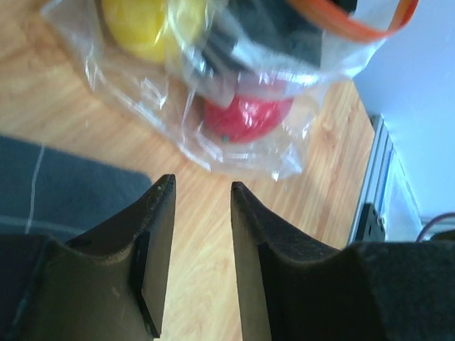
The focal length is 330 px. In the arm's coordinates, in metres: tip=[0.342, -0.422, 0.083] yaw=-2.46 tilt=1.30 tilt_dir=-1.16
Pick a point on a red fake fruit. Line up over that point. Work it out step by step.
Red fake fruit: pixel (249, 119)
Where the gripper would land: (130, 197)
Offset right in the image ≈ 0.058 m
Offset up in the image ≈ 0.056 m
Image right, in the arm's axes = (cos(yaw), sin(yaw)) = (cos(-2.46), sin(-2.46)) = (-0.777, -0.630)
Image up, in the arm's axes = (-sin(yaw), cos(yaw)) = (0.630, -0.777)
Move = offset right × image right + offset up × image up = 0.058 × (-0.777, -0.630) + 0.056 × (0.630, -0.777) = (-0.010, -0.080) m
Target = tip + move = (0.342, -0.422) + (-0.010, -0.080) = (0.332, -0.502) m
Distance to move = √((-0.010)² + (-0.080)²) = 0.081 m
Lined up to begin with (within 0.02 m)? 0.081 ≥ 0.02, so no
